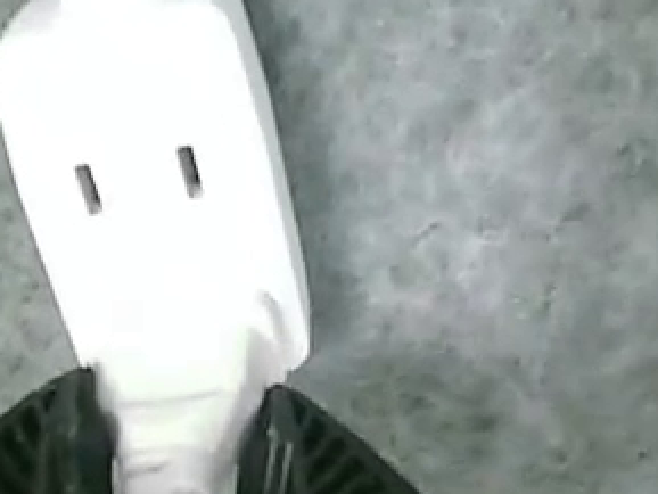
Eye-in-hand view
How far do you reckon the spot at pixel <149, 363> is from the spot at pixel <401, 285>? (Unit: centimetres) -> 4
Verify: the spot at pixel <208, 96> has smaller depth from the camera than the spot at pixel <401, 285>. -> yes
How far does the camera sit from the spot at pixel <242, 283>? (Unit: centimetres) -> 12
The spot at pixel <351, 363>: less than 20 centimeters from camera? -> yes
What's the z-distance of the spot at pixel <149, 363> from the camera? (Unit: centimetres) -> 12
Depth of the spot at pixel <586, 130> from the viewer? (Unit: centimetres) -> 13
